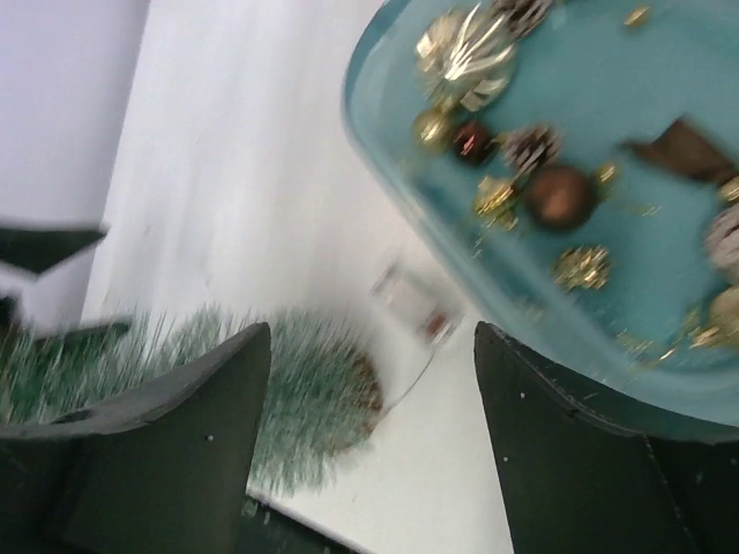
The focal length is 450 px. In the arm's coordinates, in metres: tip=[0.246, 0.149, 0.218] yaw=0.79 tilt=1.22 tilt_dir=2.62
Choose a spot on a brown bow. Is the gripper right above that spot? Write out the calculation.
Brown bow: pixel (681, 150)
Spot straight below the gripper: (544, 361)
Error right in the image ~ 0.098 m
Error up in the image ~ 0.123 m
Image right, in the arm's axes = (cos(yaw), sin(yaw)) = (cos(0.79), sin(0.79)) = (0.704, 0.710)
Image up, in the arm's axes = (-sin(yaw), cos(yaw)) = (-0.710, 0.704)
Move = error right * image right + error up * image up = 0.098 * (0.704, 0.710) + 0.123 * (-0.710, 0.704) = (-0.018, 0.156) m
Target = tip + move = (0.246, 0.149) + (-0.018, 0.156) = (0.228, 0.305) m
Distance to move = sqrt((-0.018)**2 + 0.156**2) = 0.157 m
Lined up (within 0.02 m)? 0.157 >= 0.02, so no
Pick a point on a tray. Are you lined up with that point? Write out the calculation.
Tray: pixel (609, 83)
Spot straight below the gripper: (544, 361)
Error right in the image ~ 0.065 m
Error up in the image ~ 0.188 m
Image right, in the arm's axes = (cos(yaw), sin(yaw)) = (cos(0.79), sin(0.79)) = (0.704, 0.710)
Image up, in the arm's axes = (-sin(yaw), cos(yaw)) = (-0.710, 0.704)
Move = error right * image right + error up * image up = 0.065 * (0.704, 0.710) + 0.188 * (-0.710, 0.704) = (-0.088, 0.179) m
Target = tip + move = (0.246, 0.149) + (-0.088, 0.179) = (0.158, 0.328) m
Distance to move = sqrt((-0.088)**2 + 0.179**2) = 0.199 m
Lined up (within 0.02 m)? 0.199 >= 0.02, so no
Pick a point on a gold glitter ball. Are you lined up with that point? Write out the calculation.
Gold glitter ball: pixel (583, 266)
Spot straight below the gripper: (544, 361)
Error right in the image ~ 0.034 m
Error up in the image ~ 0.061 m
Image right, in the arm's axes = (cos(yaw), sin(yaw)) = (cos(0.79), sin(0.79)) = (0.704, 0.710)
Image up, in the arm's axes = (-sin(yaw), cos(yaw)) = (-0.710, 0.704)
Move = error right * image right + error up * image up = 0.034 * (0.704, 0.710) + 0.061 * (-0.710, 0.704) = (-0.019, 0.067) m
Target = tip + move = (0.246, 0.149) + (-0.019, 0.067) = (0.227, 0.216) m
Distance to move = sqrt((-0.019)**2 + 0.067**2) = 0.070 m
Lined up (within 0.02 m)? 0.070 >= 0.02, so no
